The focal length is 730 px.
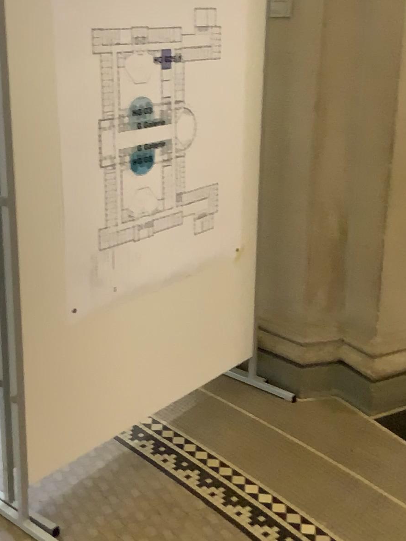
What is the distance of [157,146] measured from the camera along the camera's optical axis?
2396 millimetres

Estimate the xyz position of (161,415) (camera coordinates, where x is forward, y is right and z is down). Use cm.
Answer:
(294, -17, 57)

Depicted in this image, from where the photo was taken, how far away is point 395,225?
291 centimetres

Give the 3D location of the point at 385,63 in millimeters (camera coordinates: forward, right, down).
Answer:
(2734, 688, -780)

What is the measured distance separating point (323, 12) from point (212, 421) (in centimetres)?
165

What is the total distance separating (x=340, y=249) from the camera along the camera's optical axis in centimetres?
307

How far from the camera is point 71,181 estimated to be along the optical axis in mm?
2142

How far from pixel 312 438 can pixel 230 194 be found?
0.98 m

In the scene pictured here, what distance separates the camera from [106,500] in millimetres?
2446

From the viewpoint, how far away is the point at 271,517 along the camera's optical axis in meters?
2.39

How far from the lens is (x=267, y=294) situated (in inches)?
124

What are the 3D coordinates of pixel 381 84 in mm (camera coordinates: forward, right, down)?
(2774, 683, -711)

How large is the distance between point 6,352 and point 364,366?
5.16 feet

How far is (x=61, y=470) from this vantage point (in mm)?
2508

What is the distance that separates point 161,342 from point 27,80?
1.12 meters

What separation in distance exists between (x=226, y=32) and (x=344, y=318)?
4.26 feet

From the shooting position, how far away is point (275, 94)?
2894mm

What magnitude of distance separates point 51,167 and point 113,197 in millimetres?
267
